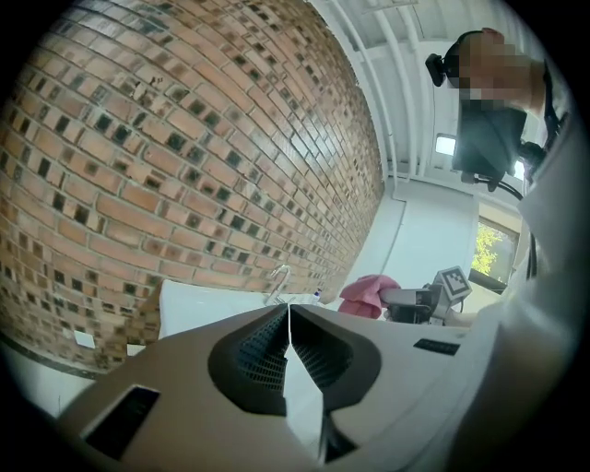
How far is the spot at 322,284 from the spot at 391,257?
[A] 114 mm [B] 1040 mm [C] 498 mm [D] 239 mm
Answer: [B] 1040 mm
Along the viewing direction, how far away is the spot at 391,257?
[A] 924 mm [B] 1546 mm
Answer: [B] 1546 mm
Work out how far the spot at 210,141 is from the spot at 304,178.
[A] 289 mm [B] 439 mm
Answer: [B] 439 mm
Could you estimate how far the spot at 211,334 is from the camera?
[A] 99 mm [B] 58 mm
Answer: [B] 58 mm
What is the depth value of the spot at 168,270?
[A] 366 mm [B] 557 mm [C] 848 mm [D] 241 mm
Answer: [A] 366 mm
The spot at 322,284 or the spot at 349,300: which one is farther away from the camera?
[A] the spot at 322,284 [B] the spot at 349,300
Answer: [A] the spot at 322,284
